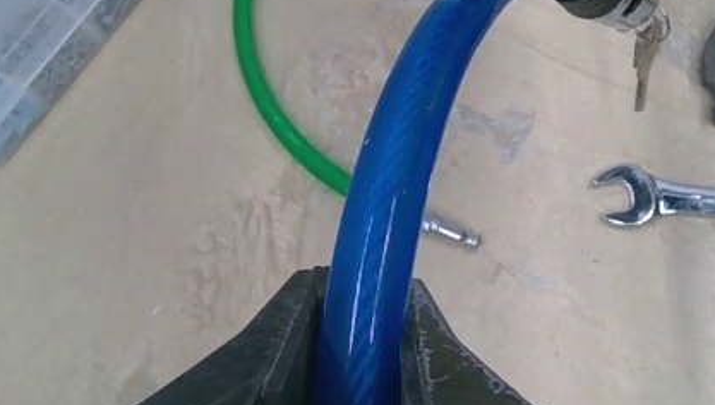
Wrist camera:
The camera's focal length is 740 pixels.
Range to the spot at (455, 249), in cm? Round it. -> 38 cm.
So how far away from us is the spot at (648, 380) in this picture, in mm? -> 348 mm.
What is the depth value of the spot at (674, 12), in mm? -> 403 mm.
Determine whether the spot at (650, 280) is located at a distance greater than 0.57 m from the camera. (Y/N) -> N.
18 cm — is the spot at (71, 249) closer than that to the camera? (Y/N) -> N.
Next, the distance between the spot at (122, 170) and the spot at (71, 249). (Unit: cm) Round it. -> 5 cm.
